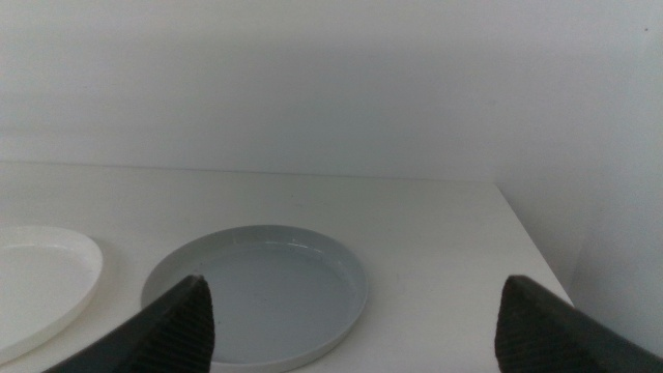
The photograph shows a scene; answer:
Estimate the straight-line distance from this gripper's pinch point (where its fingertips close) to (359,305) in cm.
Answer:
27.5

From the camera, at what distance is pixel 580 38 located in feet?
1.87

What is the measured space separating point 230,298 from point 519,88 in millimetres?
444

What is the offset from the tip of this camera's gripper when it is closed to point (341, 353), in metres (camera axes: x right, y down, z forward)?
(0.005, 0.090, 0.229)

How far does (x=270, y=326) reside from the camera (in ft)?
1.21

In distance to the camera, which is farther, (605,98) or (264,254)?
(605,98)

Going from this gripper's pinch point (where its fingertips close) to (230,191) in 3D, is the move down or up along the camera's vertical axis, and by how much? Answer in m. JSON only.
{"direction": "up", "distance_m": 0.029}

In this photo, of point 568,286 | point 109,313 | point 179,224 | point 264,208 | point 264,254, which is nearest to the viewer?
point 109,313

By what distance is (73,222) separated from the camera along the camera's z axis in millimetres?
517

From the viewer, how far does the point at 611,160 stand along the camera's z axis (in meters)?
0.62

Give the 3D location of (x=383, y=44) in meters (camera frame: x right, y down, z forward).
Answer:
(0.073, -0.179, 0.581)

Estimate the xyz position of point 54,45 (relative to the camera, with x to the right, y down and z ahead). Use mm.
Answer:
(-343, -183, 597)

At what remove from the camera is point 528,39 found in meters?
0.57

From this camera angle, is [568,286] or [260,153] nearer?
[260,153]

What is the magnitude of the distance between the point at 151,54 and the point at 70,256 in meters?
0.28

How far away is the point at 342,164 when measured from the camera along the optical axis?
25.67 inches

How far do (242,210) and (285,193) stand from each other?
0.236 ft

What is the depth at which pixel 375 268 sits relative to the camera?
45.5cm

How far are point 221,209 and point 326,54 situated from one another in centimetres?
23.3

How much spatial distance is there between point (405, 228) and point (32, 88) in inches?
20.45

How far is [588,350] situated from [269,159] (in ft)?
1.93

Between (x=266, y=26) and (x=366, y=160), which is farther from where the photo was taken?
(x=366, y=160)

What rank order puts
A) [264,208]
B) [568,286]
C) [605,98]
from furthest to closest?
[568,286] > [605,98] > [264,208]

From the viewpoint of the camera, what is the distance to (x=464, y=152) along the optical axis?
2.097ft

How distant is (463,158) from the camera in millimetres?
642

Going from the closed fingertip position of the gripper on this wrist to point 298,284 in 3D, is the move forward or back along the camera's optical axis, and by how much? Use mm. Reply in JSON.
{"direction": "forward", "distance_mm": 302}

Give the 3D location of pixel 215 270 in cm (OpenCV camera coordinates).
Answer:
(-10.1, 7.6, 43.6)
